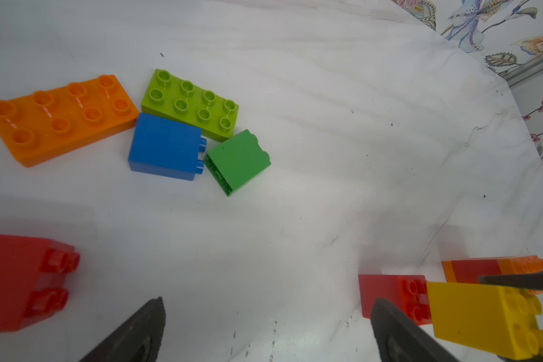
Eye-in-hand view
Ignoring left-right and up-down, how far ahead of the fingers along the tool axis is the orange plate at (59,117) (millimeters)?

59 mm.

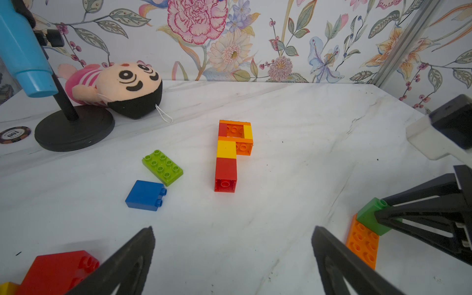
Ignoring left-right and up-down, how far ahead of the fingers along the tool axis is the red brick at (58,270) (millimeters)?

22 mm.

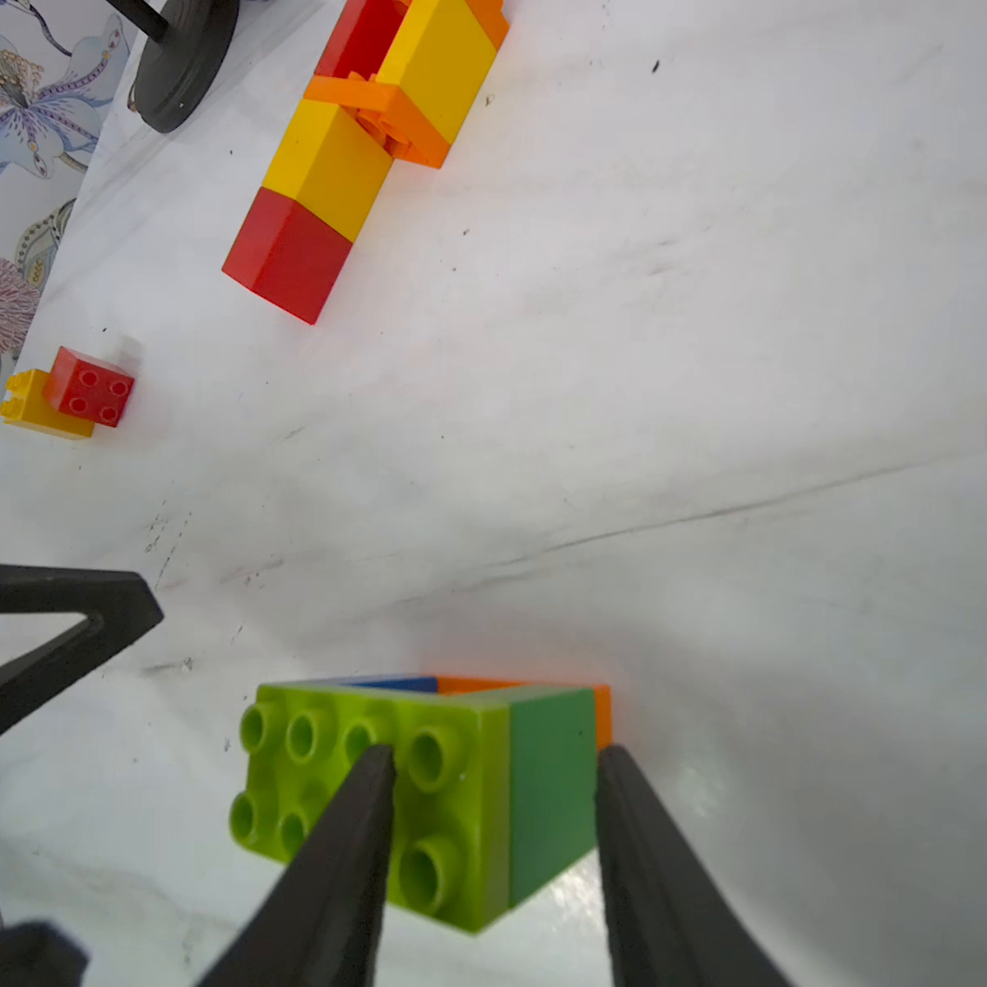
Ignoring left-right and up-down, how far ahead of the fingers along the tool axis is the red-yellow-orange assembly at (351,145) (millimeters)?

195 mm.

